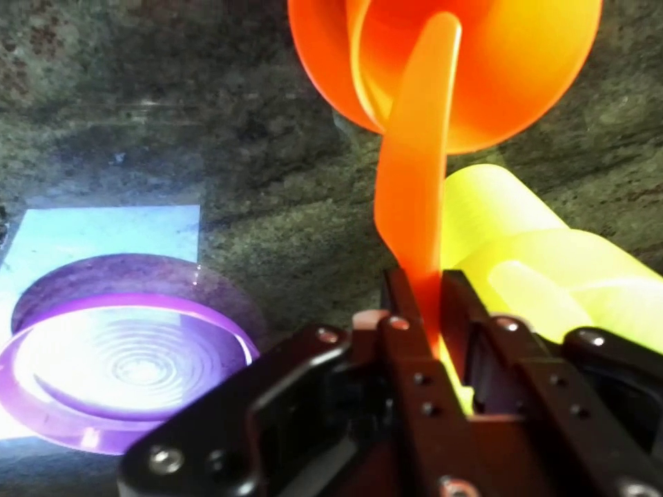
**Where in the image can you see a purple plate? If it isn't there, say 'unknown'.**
(x=204, y=366)

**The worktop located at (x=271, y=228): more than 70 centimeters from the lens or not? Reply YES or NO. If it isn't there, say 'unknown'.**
NO

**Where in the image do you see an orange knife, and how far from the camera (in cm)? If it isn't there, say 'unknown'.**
(x=415, y=179), 15.9 centimeters

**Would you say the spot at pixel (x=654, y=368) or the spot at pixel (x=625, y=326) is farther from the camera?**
spot at pixel (x=625, y=326)

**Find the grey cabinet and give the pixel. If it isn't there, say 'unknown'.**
unknown

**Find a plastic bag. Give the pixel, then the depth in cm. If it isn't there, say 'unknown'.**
unknown

